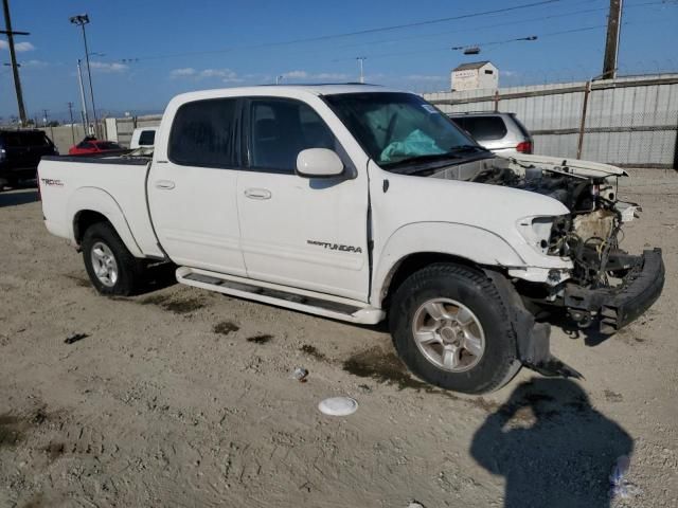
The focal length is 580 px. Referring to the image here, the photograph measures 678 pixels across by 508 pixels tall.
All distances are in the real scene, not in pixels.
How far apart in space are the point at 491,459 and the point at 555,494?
386mm

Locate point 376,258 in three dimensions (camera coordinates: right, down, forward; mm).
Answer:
(255, 32, 3939)

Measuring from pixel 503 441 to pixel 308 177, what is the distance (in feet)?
6.76

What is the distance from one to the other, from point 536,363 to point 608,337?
1564 millimetres

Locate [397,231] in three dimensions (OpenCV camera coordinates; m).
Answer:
(0.38, -0.15, 3.77)

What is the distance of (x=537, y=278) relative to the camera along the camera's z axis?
133 inches

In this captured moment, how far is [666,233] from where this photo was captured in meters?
7.89

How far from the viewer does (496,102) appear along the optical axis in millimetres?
18344

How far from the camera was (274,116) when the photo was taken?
4.45 metres

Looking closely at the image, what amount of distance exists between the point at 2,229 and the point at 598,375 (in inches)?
416

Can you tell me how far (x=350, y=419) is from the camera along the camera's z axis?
3578mm

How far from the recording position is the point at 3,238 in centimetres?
983

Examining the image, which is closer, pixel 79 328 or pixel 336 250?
pixel 336 250

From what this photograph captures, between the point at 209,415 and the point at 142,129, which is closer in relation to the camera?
the point at 209,415

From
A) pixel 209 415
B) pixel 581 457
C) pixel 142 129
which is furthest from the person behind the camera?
pixel 142 129

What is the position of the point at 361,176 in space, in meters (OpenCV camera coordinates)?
(0.15, -0.52, 3.90)

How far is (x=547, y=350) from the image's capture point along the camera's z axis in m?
3.51

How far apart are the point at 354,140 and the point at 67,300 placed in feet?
13.0

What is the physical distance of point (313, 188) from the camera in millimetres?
4113

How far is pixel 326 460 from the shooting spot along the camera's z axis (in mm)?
3168

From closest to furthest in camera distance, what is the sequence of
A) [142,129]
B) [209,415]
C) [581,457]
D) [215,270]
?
[581,457] < [209,415] < [215,270] < [142,129]

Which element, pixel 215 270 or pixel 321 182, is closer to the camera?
pixel 321 182

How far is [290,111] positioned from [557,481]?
3017mm
